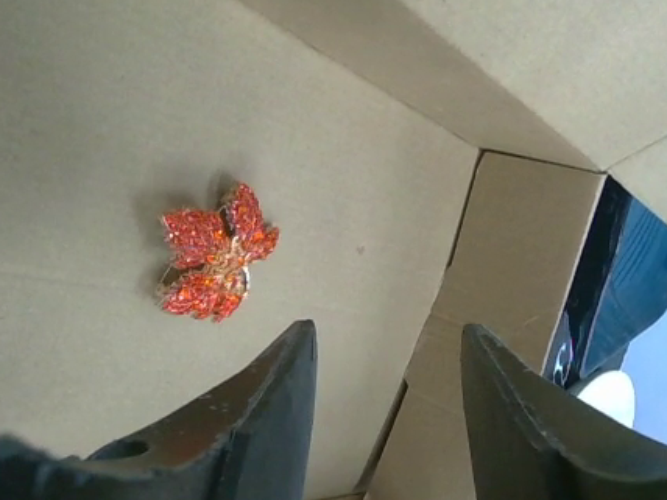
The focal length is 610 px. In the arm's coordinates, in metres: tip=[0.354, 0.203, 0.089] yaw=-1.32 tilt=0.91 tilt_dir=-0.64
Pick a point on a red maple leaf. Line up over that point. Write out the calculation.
Red maple leaf: at (217, 245)
Where the gripper would land: (232, 263)
Offset right in the image ≈ -0.005 m
Offset up in the image ≈ 0.009 m
Image right, in the arm's axes = (cos(yaw), sin(yaw)) = (cos(-1.32), sin(-1.32)) = (0.248, -0.969)
Image up, in the arm's axes = (-sin(yaw), cos(yaw)) = (0.969, 0.248)
Move = offset right · image right + offset up · image up = -0.005 · (0.248, -0.969) + 0.009 · (0.969, 0.248) = (0.007, 0.007) m
Target = tip + move = (0.354, 0.203) + (0.007, 0.007) = (0.361, 0.210) m
Length of the move = √(0.007² + 0.007²) = 0.010 m
Lined up to begin with (within 0.02 m)? 0.010 < 0.02, so yes
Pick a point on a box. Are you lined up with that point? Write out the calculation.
Box: at (424, 61)
Where the gripper would land: (232, 263)
Offset right in the image ≈ 0.053 m
Offset up in the image ≈ 0.062 m
Image right, in the arm's axes = (cos(yaw), sin(yaw)) = (cos(-1.32), sin(-1.32)) = (0.248, -0.969)
Image up, in the arm's axes = (-sin(yaw), cos(yaw)) = (0.969, 0.248)
Move = offset right · image right + offset up · image up = 0.053 · (0.248, -0.969) + 0.062 · (0.969, 0.248) = (0.073, -0.036) m
Target = tip + move = (0.354, 0.203) + (0.073, -0.036) = (0.427, 0.167) m
Length of the move = √(0.073² + (-0.036)²) = 0.081 m
Lined up (within 0.02 m)? 0.081 ≥ 0.02, so no
